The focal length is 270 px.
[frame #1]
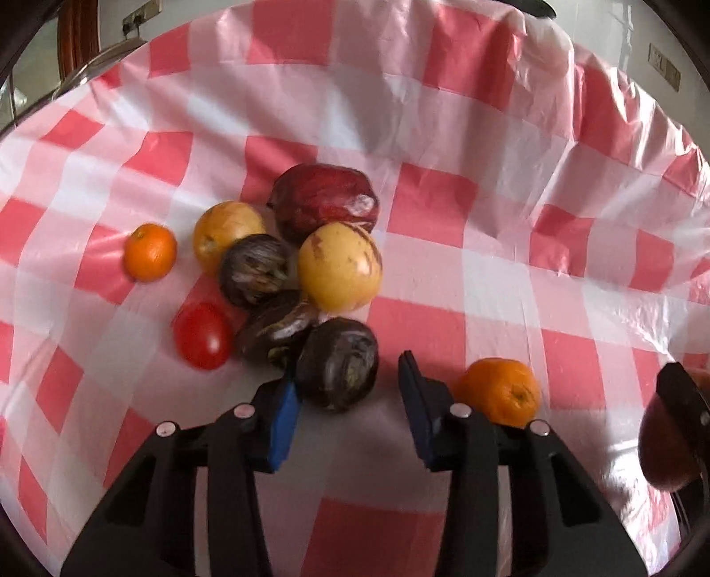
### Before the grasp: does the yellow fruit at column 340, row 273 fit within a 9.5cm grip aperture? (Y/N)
Y.

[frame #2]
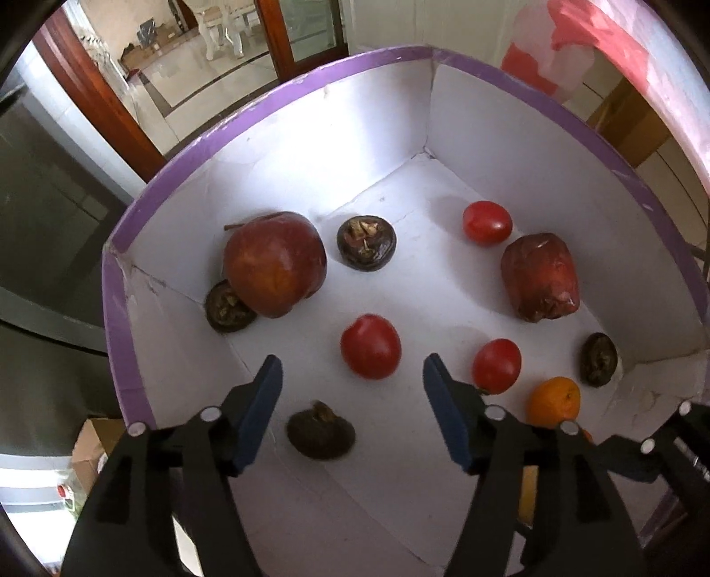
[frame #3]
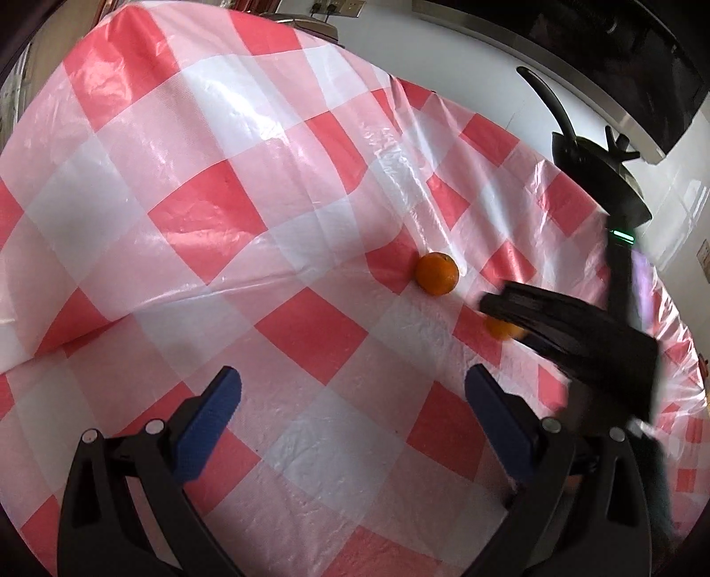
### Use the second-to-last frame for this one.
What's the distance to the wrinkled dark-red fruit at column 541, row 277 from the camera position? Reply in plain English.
Maybe 13.8cm.

